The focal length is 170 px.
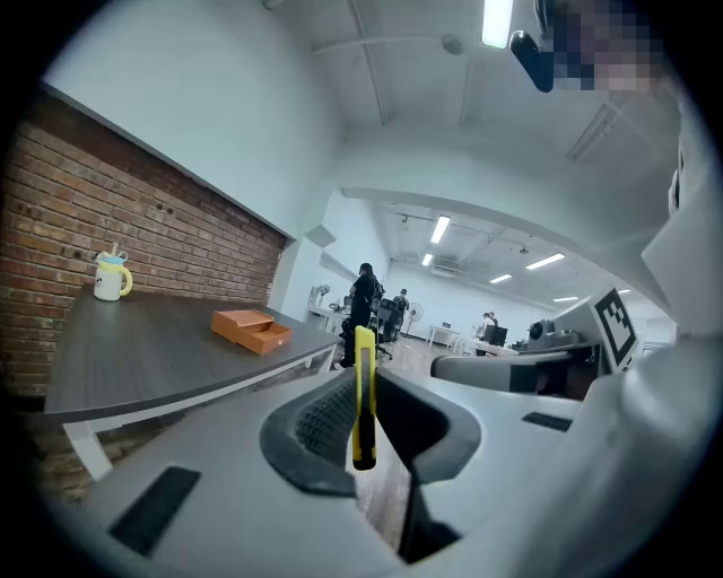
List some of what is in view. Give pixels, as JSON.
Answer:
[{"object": "utility knife", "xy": [363, 423]}]

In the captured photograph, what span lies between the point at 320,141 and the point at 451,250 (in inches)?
187.17

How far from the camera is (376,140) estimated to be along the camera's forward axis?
168.0 centimetres

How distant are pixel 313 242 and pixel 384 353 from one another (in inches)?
107.40

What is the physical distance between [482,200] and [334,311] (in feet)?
6.96

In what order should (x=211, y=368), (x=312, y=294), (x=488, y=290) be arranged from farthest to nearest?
(x=488, y=290)
(x=312, y=294)
(x=211, y=368)

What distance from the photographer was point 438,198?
1.44 metres

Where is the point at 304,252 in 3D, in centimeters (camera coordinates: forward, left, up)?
(168.9, 59.3, 35.8)

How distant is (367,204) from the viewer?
10.535 feet

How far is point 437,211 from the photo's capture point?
3.18 meters

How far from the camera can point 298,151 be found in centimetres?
124.2

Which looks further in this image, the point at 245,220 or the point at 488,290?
the point at 488,290

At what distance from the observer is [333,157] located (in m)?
1.74

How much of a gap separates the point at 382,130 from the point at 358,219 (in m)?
1.51

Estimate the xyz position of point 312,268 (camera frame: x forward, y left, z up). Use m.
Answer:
(1.887, 0.564, 0.214)

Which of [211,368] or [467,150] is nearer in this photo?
[211,368]

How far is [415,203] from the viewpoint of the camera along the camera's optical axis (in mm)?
1659

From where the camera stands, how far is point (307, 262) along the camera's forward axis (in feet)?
5.84
